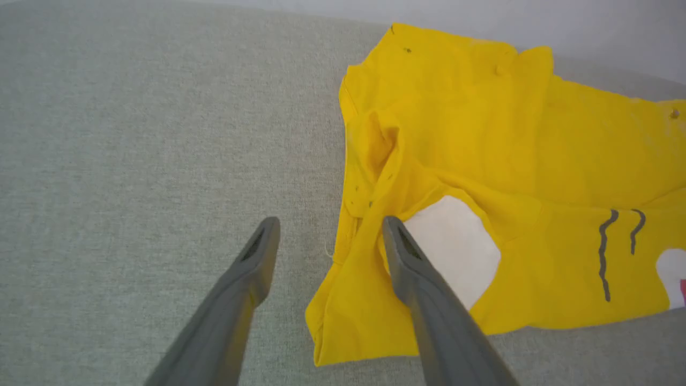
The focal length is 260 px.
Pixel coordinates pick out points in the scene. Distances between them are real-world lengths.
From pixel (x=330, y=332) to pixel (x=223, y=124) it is 15.6 cm.
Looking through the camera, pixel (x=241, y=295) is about 7.0 cm away.
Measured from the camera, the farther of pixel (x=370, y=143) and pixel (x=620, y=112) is pixel (x=620, y=112).
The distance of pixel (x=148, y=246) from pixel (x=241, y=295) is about 11.7 cm.
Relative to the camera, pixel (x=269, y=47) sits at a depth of 24.2 cm.
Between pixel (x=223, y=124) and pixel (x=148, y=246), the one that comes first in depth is pixel (x=148, y=246).
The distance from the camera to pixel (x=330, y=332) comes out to 12.7 cm.
